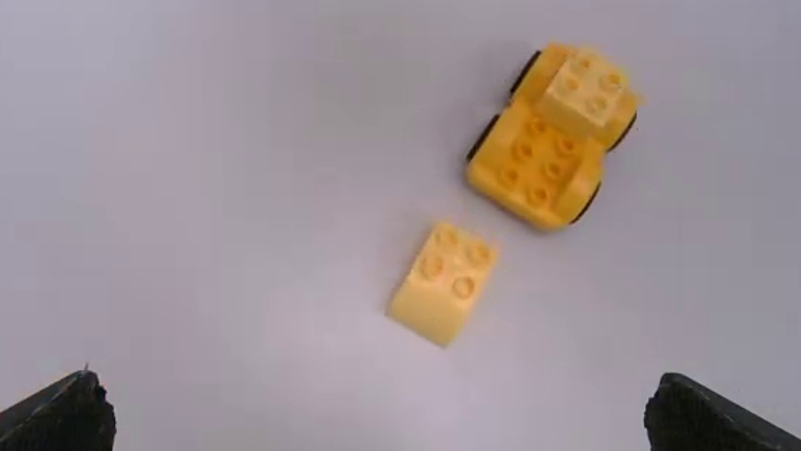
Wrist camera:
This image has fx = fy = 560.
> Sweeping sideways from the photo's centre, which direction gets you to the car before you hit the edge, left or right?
right
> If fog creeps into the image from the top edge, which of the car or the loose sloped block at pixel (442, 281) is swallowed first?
the car
